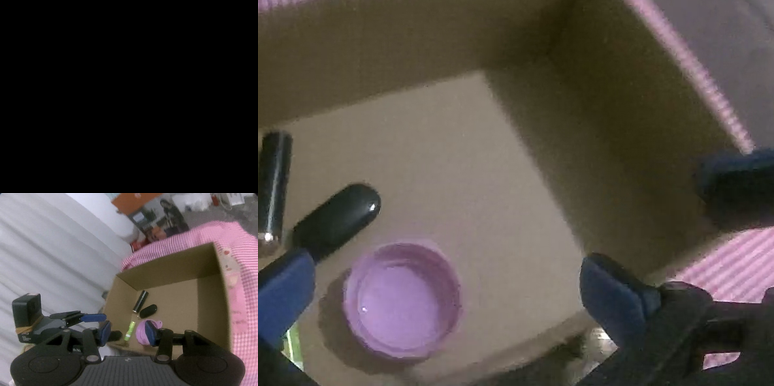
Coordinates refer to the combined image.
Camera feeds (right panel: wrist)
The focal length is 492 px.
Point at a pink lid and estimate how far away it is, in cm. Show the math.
Location: (404, 302)
Edges: (342, 301), (461, 301)
Size in pixels = 461 - 342 = 119 px
Actual size ≈ 7.1 cm
Distance = focal length · actual size / size in pixels = 492 · 7.1 / 119 = 29.4 cm
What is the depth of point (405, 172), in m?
0.343
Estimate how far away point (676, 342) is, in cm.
7.4
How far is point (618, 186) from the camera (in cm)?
36.9
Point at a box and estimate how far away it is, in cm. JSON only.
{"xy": [381, 27], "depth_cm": 32.1}
